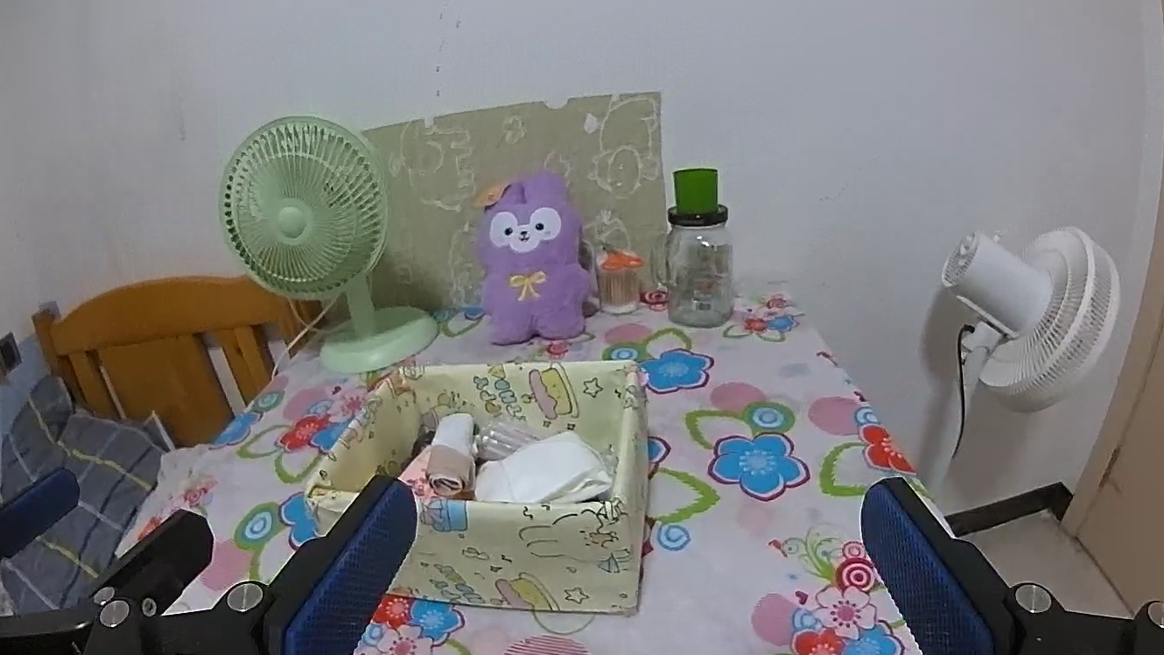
<question>Suppose a pointer is wrongly resting on the green desk fan at pixel column 303, row 200 instead of the white fan at pixel column 1047, row 306. To fix it, should it slide left or right in the picture?</question>
<answer>right</answer>
<question>Which way would a fan aimed from the purple plush toy at the green desk fan at pixel column 303, row 200 push the air, right or left as seen by the camera?</question>
<answer>left</answer>
<question>If the purple plush toy rolls and bumps the white fan at pixel column 1047, row 306, does the white fan at pixel column 1047, row 306 get pushed left or right as the camera sees it?</question>
<answer>right</answer>
